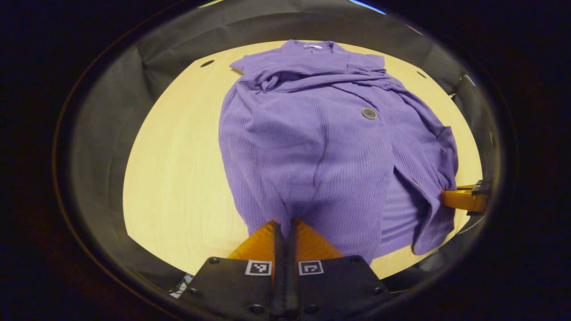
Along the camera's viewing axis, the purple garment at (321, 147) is 16.6 centimeters out.
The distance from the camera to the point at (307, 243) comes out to 10.2 centimeters.
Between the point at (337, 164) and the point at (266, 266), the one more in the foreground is the point at (266, 266).
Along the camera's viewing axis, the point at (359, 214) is 13.6 centimeters out.
